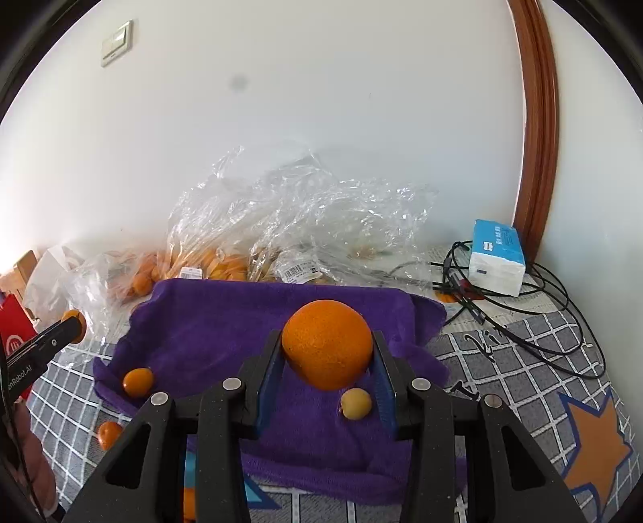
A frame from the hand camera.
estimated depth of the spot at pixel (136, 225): 0.40 metres
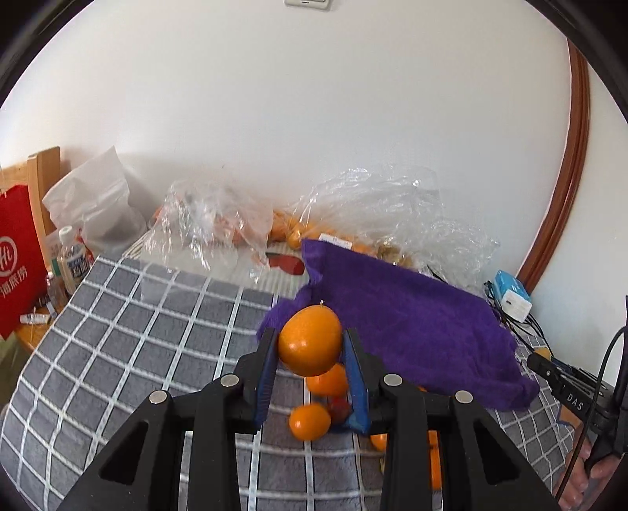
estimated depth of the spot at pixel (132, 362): 0.17 metres
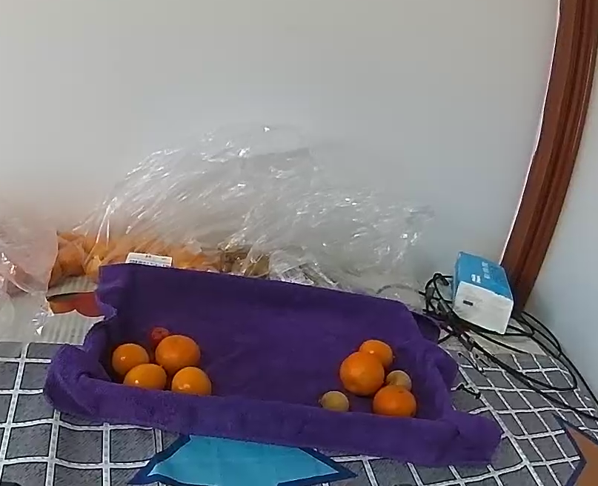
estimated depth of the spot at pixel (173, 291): 0.49 metres
